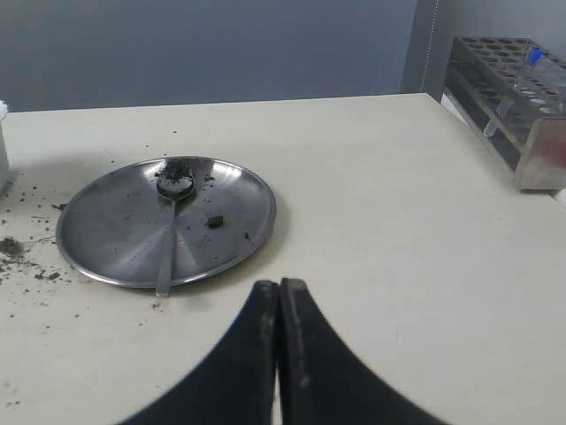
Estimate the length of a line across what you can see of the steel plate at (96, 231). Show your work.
Actual size ≈ 19.9 cm
Edges: (69, 262), (264, 180)
Apparent size = √((264 − 69)² + (262 − 180)²) = 212 px
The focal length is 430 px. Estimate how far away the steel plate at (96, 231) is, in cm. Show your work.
Distance from the camera = focal length × actual size ÷ apparent size = 430 × 19.9 ÷ 212 = 40.4 cm
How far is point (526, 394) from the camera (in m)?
0.293
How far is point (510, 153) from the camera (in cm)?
49.0
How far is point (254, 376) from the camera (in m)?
0.072
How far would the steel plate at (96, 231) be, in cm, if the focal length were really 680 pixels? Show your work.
Distance from the camera = focal length × actual size ÷ apparent size = 680 × 19.9 ÷ 212 = 63.8 cm
